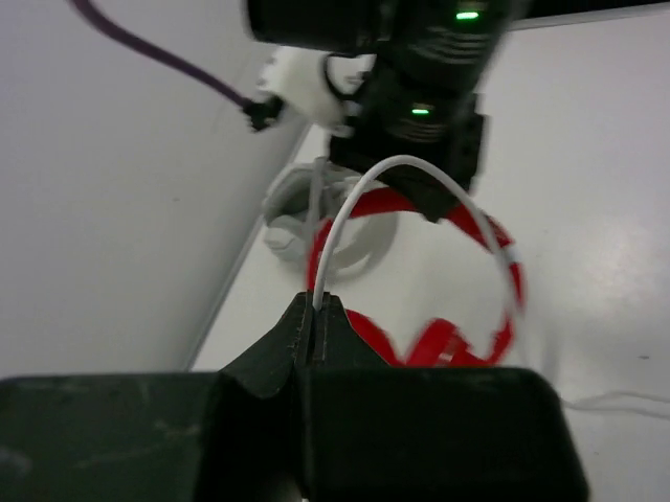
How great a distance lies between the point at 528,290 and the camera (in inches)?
18.09

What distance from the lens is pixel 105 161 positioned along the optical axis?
23.06 inches

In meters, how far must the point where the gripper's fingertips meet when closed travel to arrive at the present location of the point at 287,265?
0.528

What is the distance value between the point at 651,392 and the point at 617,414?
3.6cm

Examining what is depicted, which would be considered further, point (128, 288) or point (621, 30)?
point (128, 288)

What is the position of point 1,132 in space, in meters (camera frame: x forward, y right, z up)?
(0.497, -0.412, 0.146)

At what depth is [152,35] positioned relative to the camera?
1.954ft

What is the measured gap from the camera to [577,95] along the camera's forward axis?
1.698 ft

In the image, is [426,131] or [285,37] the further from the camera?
[426,131]

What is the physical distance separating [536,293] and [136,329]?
1.966 feet

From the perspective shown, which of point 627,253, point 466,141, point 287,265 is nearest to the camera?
point 466,141

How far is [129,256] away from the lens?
63.9 cm

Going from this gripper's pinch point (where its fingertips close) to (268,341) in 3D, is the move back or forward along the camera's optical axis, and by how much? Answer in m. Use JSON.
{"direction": "back", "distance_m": 0.051}

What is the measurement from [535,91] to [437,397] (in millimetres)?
625

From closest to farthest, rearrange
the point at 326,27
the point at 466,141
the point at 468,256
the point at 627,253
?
the point at 326,27
the point at 466,141
the point at 627,253
the point at 468,256

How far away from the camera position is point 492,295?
18.79 inches

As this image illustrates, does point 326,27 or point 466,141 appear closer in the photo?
point 326,27

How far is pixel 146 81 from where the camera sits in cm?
60.3

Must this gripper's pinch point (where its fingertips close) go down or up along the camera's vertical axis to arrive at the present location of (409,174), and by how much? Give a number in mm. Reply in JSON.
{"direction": "up", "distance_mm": 71}

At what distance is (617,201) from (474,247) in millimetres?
159

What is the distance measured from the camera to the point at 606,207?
449 mm

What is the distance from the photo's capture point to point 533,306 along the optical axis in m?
0.449

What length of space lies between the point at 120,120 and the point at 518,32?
0.601 metres

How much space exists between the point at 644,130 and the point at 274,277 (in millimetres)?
532

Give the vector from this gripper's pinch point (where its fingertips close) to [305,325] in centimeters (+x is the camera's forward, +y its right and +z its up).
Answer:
(-4.1, -0.2, -0.1)

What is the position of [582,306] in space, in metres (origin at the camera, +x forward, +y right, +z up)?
(0.424, 0.254, -0.058)

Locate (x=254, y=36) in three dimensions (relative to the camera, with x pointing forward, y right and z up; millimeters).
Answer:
(186, -38, 99)
